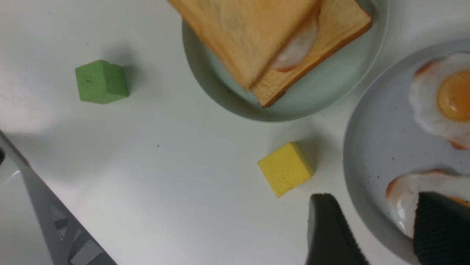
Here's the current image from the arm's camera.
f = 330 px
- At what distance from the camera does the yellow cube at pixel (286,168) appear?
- Approx. 28.4 centimeters
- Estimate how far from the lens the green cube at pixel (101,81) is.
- Approx. 33.9 centimeters
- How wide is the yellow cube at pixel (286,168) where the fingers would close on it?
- Approx. 3.8 centimeters
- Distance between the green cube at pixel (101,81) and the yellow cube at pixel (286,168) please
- Approx. 20.6 centimeters
